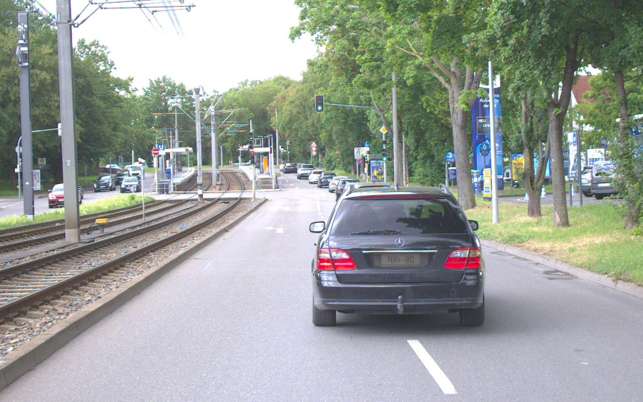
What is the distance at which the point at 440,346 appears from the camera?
11.7 meters

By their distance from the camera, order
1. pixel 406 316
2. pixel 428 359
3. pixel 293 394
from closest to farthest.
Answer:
pixel 293 394, pixel 428 359, pixel 406 316

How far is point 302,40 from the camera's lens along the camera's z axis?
46.6m

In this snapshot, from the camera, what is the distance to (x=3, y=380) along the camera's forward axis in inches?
351

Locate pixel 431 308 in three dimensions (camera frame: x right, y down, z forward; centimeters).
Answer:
(103, 100, 1153)

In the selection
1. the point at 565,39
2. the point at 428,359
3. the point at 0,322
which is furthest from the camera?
the point at 565,39

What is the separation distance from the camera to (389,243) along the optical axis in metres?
11.7

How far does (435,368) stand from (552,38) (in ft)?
47.4

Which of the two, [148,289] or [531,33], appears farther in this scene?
[531,33]

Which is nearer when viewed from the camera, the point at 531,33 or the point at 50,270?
the point at 50,270

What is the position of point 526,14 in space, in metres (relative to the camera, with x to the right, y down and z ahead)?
(3.93, -3.54, 23.57)

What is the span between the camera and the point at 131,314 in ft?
46.8

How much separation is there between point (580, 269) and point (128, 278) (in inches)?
284

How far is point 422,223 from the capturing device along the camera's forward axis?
1172 centimetres

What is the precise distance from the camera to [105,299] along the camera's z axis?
600 inches

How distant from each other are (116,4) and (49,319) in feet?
62.2

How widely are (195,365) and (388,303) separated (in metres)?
2.09

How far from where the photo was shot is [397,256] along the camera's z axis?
11.6 meters

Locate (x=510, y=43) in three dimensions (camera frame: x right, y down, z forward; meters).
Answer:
(3.58, -2.97, 23.38)

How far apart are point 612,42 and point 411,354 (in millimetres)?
15358

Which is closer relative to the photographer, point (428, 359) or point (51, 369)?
point (51, 369)

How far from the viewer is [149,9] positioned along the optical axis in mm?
31483

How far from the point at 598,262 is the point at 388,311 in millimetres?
8912
